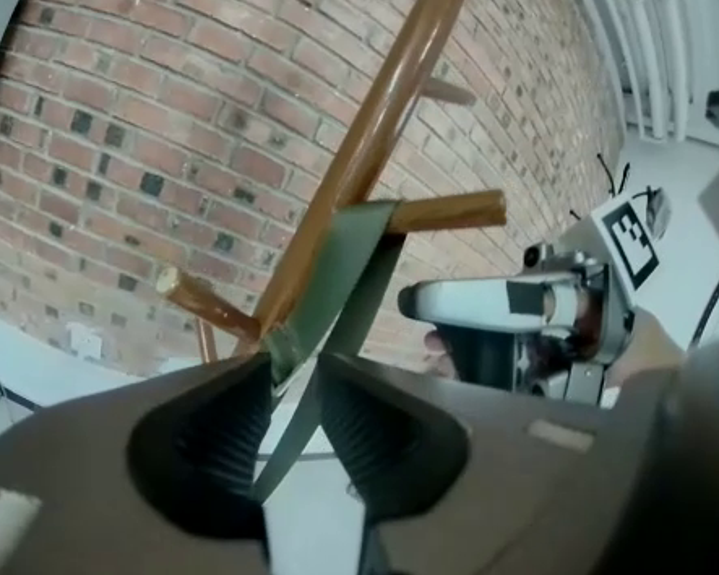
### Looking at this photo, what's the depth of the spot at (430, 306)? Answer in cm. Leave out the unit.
15.3

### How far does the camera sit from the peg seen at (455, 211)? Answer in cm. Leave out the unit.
12.5

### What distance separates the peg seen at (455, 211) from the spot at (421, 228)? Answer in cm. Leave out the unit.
2.0

